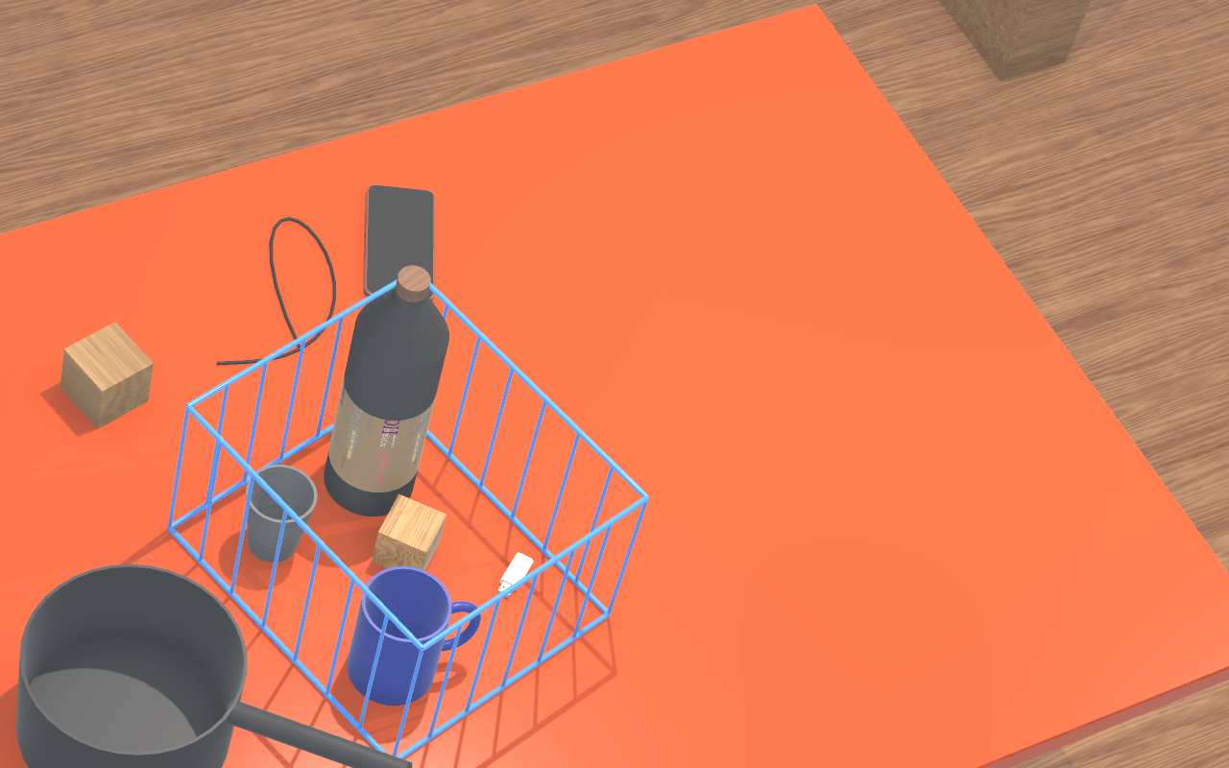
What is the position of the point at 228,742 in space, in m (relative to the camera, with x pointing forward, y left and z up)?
(3.161, 0.347, -0.322)

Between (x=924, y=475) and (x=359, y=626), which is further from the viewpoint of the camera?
(x=924, y=475)

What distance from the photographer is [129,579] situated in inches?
124.99

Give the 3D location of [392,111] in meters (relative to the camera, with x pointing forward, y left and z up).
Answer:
(4.816, 0.304, 0.373)

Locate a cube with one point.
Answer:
[106,374]

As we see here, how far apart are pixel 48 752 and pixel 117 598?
0.174 m

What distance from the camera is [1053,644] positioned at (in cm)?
344.5

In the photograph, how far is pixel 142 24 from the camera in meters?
4.827

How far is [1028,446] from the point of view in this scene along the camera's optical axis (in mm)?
3593

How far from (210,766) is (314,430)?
1.397 ft

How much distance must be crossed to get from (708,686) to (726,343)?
16.63 inches

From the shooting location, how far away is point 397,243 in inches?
141.31

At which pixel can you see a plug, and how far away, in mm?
(515,571), 3366 mm

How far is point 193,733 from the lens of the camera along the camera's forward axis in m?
3.196

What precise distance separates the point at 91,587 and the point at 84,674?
0.095 metres

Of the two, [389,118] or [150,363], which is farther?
[389,118]

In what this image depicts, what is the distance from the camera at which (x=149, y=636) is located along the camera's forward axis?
10.635ft

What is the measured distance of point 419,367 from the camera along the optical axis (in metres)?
3.209

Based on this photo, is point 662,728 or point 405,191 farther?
point 405,191
